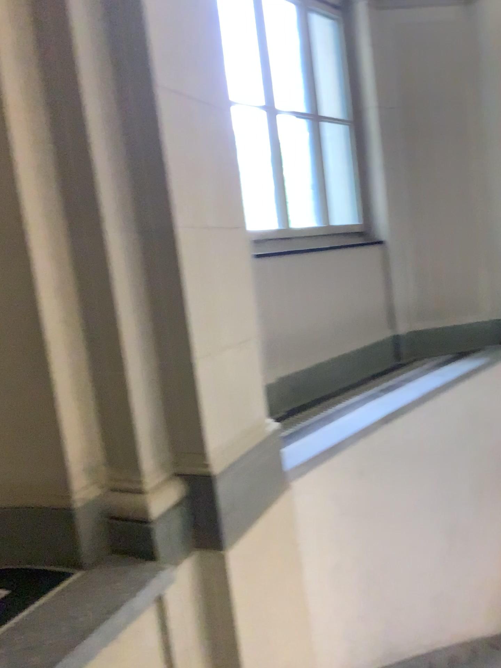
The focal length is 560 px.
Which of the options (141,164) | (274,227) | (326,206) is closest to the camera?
(141,164)

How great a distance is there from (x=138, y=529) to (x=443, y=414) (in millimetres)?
2869

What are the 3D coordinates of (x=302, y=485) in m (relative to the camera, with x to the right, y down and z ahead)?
(0.27, 0.79, 2.89)

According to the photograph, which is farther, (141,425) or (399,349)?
(399,349)

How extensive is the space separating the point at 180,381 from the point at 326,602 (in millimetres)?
1705

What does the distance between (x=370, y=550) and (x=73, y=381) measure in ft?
7.49

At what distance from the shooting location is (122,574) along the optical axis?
1.97m

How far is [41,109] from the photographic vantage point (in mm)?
2008

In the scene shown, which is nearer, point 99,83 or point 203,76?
point 99,83

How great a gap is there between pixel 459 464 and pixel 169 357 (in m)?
3.13

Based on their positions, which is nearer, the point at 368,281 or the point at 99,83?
the point at 99,83

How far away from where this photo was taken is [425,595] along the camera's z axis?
4027 millimetres

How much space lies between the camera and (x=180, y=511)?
2191 mm

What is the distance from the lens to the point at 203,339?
2.25 meters

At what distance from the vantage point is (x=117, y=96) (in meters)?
2.09

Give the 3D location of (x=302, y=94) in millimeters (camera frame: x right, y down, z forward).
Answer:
(400, -1857, 4355)

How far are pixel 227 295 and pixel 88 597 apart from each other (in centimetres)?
126

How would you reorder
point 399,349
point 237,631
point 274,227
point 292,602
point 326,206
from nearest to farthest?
point 237,631
point 292,602
point 274,227
point 326,206
point 399,349

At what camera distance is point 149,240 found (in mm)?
2137

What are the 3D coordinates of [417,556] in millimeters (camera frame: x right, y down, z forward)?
(1171, 1578, 3938)

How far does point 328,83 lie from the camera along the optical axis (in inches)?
181

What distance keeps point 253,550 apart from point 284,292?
6.59 ft

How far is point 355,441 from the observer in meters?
3.28
